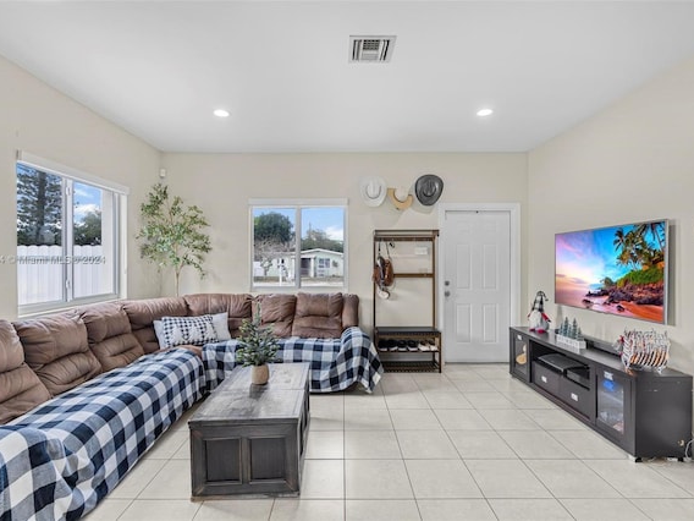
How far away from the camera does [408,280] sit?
4.51 meters

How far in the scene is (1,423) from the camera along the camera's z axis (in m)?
1.90

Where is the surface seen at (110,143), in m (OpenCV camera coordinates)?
(-2.39, -1.17, 3.51)

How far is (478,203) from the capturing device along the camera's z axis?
4.55 metres

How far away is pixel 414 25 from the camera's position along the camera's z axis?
208cm

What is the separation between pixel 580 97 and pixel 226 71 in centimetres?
286

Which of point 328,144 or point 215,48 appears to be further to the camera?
point 328,144

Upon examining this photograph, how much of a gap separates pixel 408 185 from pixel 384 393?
2.51 metres

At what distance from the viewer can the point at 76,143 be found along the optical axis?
3047 millimetres

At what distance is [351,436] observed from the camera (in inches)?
106

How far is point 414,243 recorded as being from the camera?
14.8 ft

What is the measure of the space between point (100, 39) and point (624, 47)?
3.33 metres

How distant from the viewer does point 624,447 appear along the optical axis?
2.45 metres

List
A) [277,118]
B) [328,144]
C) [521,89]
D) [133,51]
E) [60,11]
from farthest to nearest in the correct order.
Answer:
[328,144], [277,118], [521,89], [133,51], [60,11]

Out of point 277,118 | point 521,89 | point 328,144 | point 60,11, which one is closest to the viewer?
point 60,11

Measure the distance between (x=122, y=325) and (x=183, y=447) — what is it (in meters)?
1.30

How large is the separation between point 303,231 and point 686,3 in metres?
3.69

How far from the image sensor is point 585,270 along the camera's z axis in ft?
10.9

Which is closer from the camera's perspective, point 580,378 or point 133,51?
point 133,51

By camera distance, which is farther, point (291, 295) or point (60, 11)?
point (291, 295)

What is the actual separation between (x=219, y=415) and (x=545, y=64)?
10.3ft

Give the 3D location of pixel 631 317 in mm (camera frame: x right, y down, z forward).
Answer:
(2222, 446, 2821)

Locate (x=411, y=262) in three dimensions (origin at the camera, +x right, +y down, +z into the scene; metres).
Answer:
(0.81, 0.03, 4.52)
